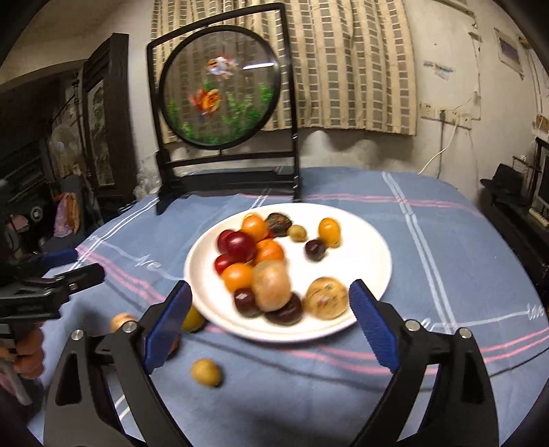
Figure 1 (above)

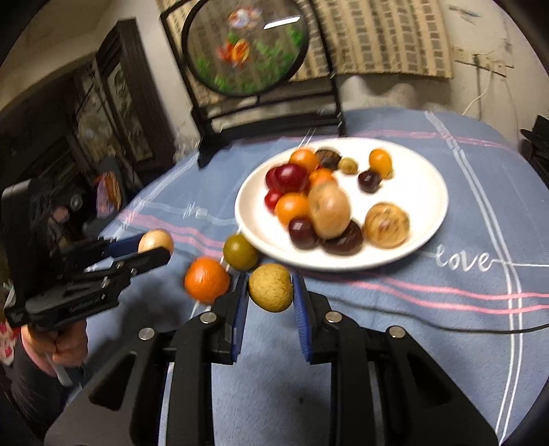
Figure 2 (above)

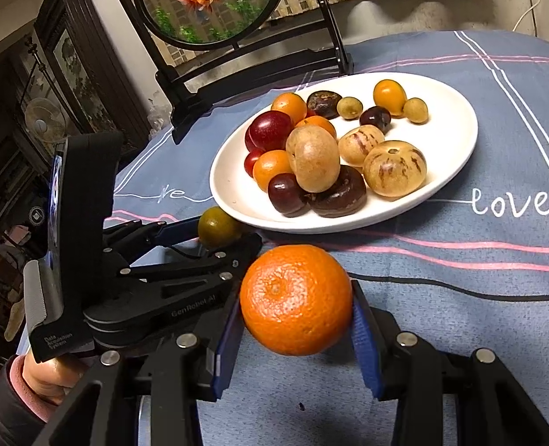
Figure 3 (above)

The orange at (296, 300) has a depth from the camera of 9.8 cm.
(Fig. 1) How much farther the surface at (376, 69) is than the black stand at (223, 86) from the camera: 23.7 cm.
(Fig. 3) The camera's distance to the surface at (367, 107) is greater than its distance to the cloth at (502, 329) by 18.3 cm.
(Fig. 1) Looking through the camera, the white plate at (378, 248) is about 24.5 cm away.
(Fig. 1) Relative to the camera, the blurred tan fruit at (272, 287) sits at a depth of 16.9 cm.
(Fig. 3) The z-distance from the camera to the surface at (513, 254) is 11.3 cm.
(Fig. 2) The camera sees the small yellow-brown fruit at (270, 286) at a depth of 10.7 cm.
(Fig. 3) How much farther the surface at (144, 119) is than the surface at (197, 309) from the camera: 129.1 cm.
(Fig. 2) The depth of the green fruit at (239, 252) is 20.0 cm.
